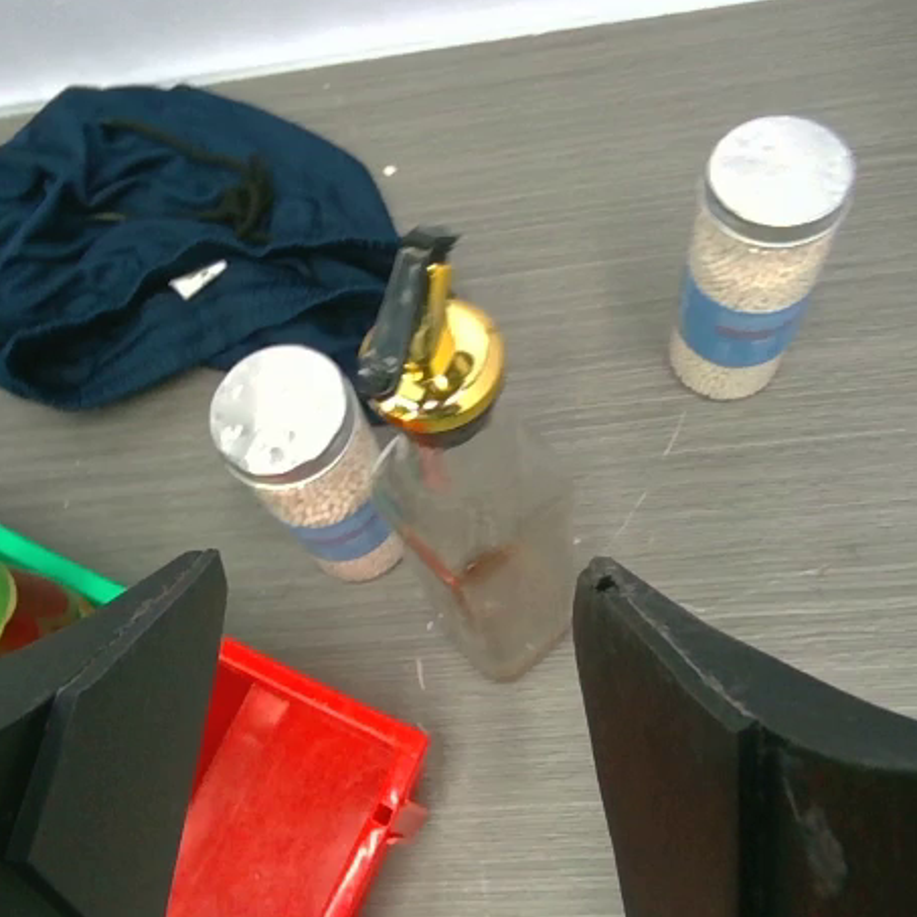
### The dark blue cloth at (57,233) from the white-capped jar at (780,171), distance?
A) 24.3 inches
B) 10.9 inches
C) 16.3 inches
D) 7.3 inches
C)

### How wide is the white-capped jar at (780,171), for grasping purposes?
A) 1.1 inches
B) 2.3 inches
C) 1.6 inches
B)

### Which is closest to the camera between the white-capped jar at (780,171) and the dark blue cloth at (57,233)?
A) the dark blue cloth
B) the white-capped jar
B)

